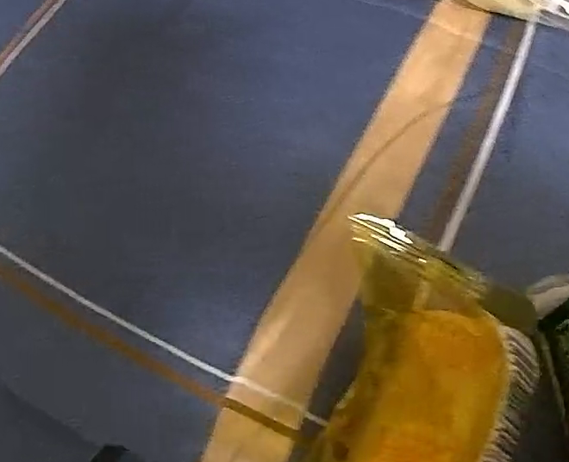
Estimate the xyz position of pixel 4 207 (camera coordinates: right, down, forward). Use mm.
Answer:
(-120, -13, 204)

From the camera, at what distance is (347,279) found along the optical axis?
176 millimetres

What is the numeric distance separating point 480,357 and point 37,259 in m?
0.163

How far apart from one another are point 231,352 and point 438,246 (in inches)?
3.11

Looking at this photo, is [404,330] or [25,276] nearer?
[404,330]

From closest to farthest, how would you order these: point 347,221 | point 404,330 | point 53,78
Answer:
point 404,330 < point 347,221 < point 53,78

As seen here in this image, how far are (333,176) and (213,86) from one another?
0.068m

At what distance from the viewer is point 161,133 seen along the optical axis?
20.9 cm

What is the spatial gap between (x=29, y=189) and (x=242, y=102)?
0.096 meters

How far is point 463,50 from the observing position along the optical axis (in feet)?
0.707

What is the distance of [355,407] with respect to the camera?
0.452ft

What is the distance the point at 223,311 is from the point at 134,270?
0.122 ft

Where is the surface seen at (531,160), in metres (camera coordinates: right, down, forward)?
(0.095, -0.029, 0.189)

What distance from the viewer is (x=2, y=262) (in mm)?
193

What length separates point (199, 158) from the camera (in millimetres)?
202

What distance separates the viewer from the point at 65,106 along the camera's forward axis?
223 mm

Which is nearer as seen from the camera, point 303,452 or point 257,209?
point 303,452

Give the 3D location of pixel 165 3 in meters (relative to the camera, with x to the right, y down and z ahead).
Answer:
(-0.062, -0.114, 0.245)

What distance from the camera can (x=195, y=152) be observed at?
0.203 metres

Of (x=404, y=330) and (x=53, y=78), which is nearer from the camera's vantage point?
(x=404, y=330)

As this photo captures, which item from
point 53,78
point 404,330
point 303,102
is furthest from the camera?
point 53,78

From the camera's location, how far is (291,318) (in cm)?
17.2
